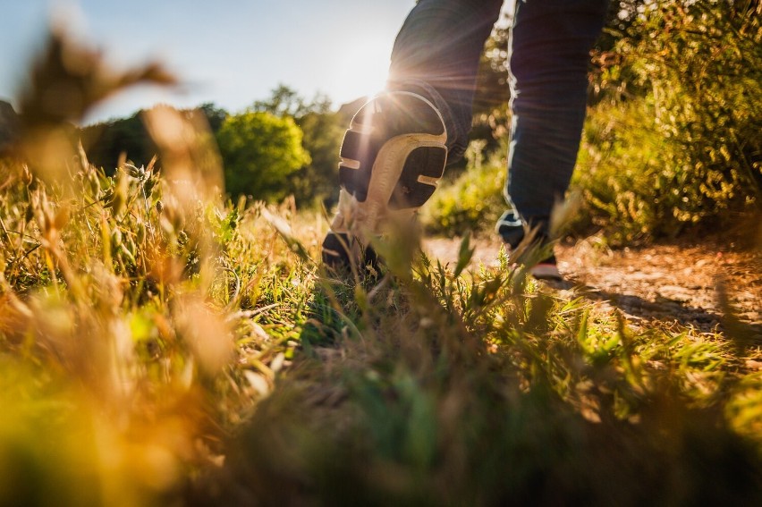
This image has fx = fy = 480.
i need the depth for the hiking shoe at (x=384, y=170)
In m, please. Number only.
Answer: 0.605
